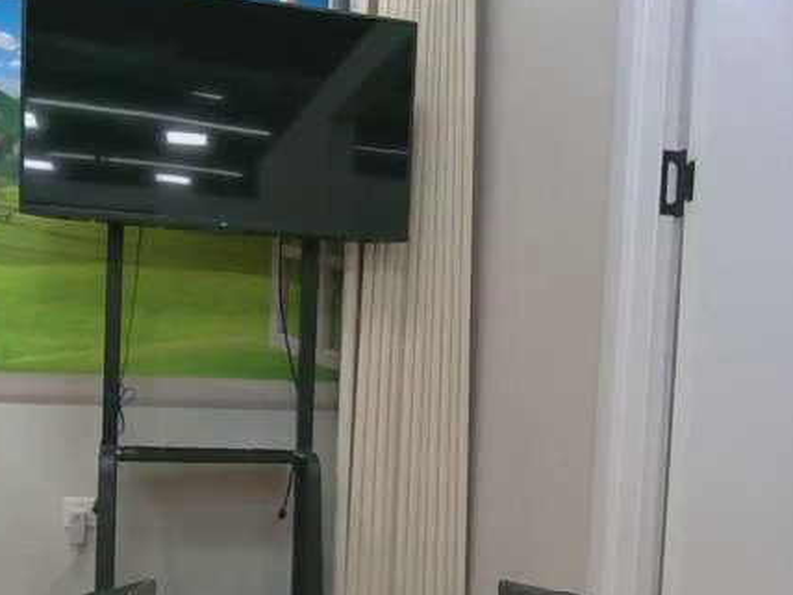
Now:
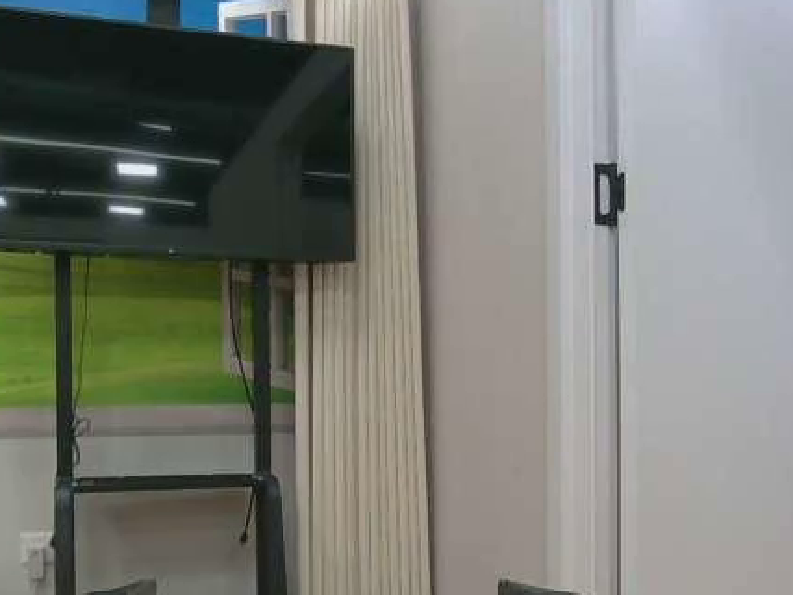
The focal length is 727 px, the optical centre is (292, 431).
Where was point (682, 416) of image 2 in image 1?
[738, 414]
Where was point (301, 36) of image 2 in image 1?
[363, 8]
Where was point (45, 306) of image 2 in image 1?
[97, 275]
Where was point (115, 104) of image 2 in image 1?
[174, 74]
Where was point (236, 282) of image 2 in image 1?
[286, 259]
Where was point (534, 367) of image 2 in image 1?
[586, 357]
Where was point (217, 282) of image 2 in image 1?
[268, 258]
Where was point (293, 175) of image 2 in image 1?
[345, 149]
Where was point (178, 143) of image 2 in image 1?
[229, 113]
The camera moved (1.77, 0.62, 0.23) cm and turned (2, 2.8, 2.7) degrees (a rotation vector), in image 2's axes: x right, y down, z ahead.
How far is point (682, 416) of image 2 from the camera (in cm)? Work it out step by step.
In image 1: (738, 414)
Lens distortion: small
Without the rotation = (738, 414) rotated by (-2, -2.8, -2.7) degrees = (690, 420)
Disparity in x = 690 - 682 = 8 px, too small to triangulate
Depth by eye ≈ 147.6 cm
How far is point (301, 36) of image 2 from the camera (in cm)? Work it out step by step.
In image 1: (363, 8)
Lens distortion: small
Without the rotation = (363, 8) rotated by (-2, -2.8, -2.7) degrees = (307, 40)
Disparity in x = 307 - 301 = 6 px, too small to triangulate
Depth by eye ≈ 192.2 cm
